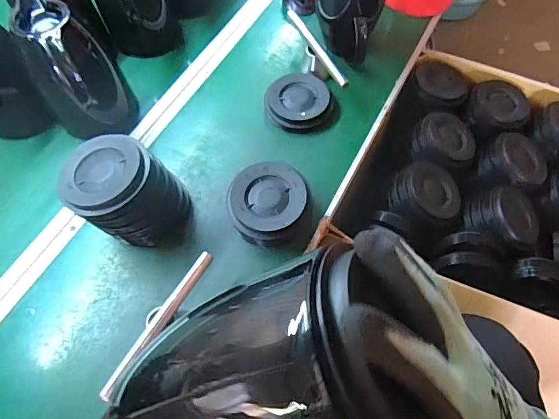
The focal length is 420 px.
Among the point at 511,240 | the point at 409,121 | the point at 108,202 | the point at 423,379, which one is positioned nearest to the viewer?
the point at 423,379

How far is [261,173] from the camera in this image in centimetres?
63.6

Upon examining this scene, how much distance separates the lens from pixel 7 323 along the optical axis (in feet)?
2.059

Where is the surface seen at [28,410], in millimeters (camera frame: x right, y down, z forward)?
(-309, 252, 572)

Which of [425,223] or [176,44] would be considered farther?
[176,44]

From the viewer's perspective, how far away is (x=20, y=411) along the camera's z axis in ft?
1.880

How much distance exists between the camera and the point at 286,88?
768 millimetres

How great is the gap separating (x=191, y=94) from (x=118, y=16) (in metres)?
0.202

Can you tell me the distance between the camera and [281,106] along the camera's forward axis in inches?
29.81

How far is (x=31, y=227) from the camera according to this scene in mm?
709

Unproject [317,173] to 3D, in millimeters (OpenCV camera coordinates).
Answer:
(68, -62, 710)

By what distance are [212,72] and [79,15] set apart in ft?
0.770

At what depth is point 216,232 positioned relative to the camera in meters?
0.673

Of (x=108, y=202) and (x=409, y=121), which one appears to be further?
(x=409, y=121)

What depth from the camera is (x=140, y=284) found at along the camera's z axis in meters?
0.642

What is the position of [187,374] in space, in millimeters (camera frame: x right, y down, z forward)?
(-63, 117, 310)

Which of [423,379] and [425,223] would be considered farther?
[425,223]

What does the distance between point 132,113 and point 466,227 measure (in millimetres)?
631

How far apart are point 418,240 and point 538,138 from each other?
33.2cm

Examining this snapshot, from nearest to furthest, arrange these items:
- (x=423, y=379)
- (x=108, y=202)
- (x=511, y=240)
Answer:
(x=423, y=379) → (x=108, y=202) → (x=511, y=240)

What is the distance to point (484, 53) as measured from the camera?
6.146ft

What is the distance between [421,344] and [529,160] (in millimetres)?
714

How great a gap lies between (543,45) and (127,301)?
7.068 feet
